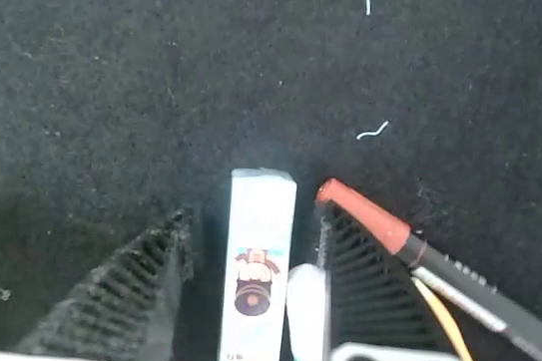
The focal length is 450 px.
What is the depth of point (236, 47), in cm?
11.8
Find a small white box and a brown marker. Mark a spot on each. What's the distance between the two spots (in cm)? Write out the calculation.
Small white box: at (264, 192), depth ≈ 11.2 cm
Brown marker: at (450, 277), depth ≈ 12.2 cm
Gap in the image plane ≈ 5.6 cm
Depth gap = 12.2 - 11.2 = 1.0 cm
Distance = sqrt(gap in the image plane^2 + depth gap^2) = sqrt(5.6^2 + 1.0^2) = 5.7 cm
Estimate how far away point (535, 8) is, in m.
0.117
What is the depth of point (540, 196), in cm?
12.5
